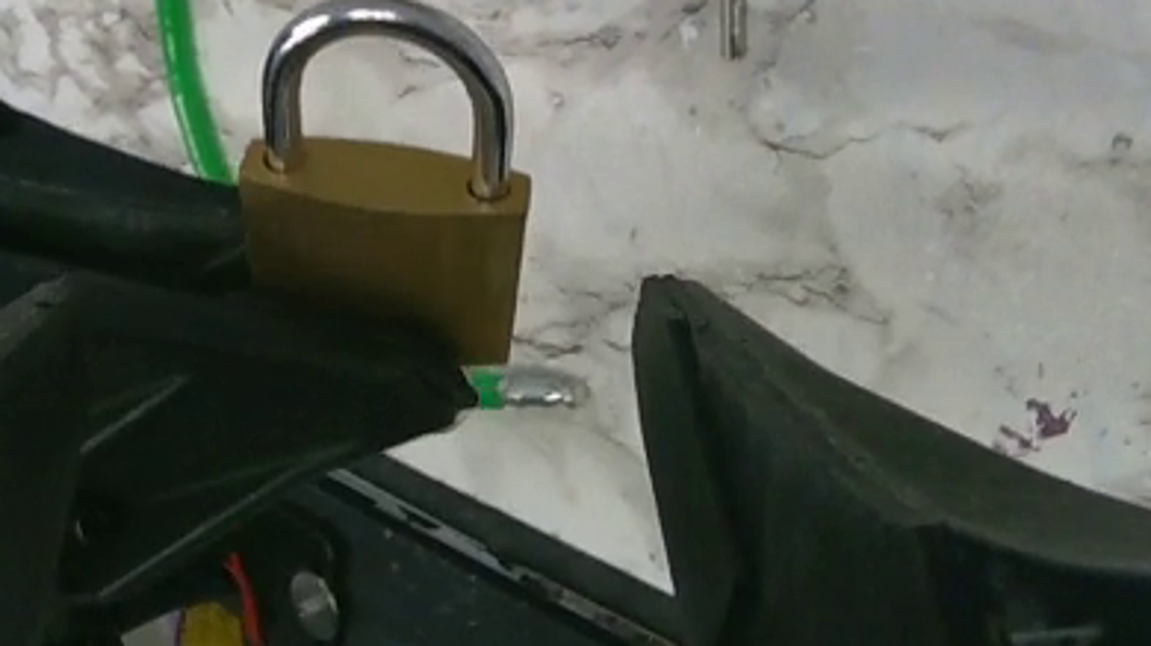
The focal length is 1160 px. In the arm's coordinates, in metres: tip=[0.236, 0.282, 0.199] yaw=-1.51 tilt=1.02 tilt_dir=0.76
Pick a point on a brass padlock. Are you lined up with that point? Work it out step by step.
Brass padlock: pixel (361, 225)
Going straight down, the gripper lands at: (391, 305)
Gap right in the image ≈ 0.002 m
Gap up in the image ≈ 0.012 m
Image right, in the arm's axes = (cos(yaw), sin(yaw)) = (cos(-1.51), sin(-1.51)) = (0.061, -0.998)
Image up, in the arm's axes = (-sin(yaw), cos(yaw)) = (0.998, 0.061)
Move = gap right × image right + gap up × image up = 0.002 × (0.061, -0.998) + 0.012 × (0.998, 0.061) = (0.012, -0.001) m
Goal = tip + move = (0.236, 0.282) + (0.012, -0.001) = (0.248, 0.281) m
Distance to move = √(0.012² + (-0.001)²) = 0.012 m
Lined up (within 0.02 m)? 0.012 < 0.02, so yes
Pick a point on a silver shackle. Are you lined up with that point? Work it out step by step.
Silver shackle: pixel (367, 16)
Going straight down, the gripper lands at: (391, 305)
Gap right in the image ≈ 0.007 m (as if seen from straight overhead; perspective puts the point's pixel left of the landing spot)
Gap up in the image ≈ 0.038 m
Image right, in the arm's axes = (cos(yaw), sin(yaw)) = (cos(-1.51), sin(-1.51)) = (0.061, -0.998)
Image up, in the arm's axes = (-sin(yaw), cos(yaw)) = (0.998, 0.061)
Move = gap right × image right + gap up × image up = 0.007 × (0.061, -0.998) + 0.038 × (0.998, 0.061) = (0.038, -0.005) m
Goal = tip + move = (0.236, 0.282) + (0.038, -0.005) = (0.274, 0.277) m
Distance to move = √(0.038² + (-0.005)²) = 0.038 m
Lined up (within 0.02 m)? 0.038 ≥ 0.02, so no
